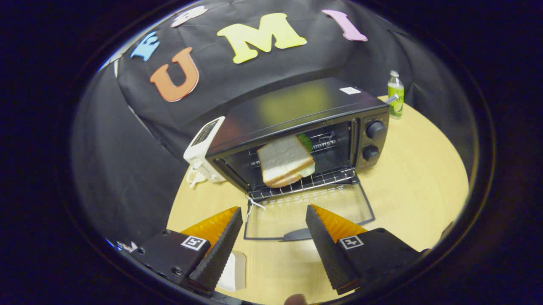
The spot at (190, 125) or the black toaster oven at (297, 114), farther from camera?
The spot at (190, 125)
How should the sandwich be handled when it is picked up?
Grip it gently and keep it level so that it isn't crushed and its filling doesn't fall out.
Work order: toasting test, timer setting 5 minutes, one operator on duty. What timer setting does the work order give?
The work order gives a timer setting of 5 minutes.
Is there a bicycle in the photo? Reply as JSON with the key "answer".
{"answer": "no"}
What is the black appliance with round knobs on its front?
It is a toaster oven.
